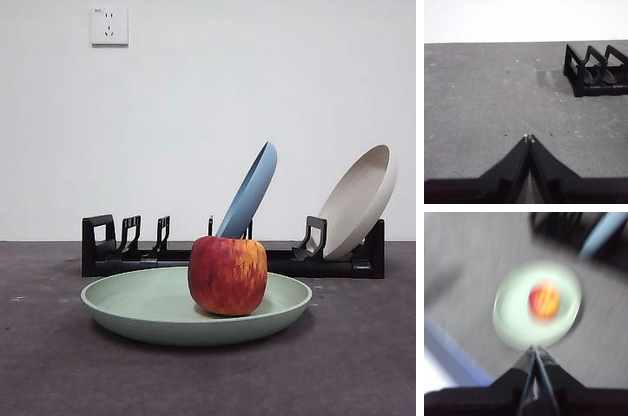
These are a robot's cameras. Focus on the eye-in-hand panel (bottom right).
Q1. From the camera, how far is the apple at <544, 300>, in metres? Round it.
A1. 0.38

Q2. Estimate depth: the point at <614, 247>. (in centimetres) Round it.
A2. 49

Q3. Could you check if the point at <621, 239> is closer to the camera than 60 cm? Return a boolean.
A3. true

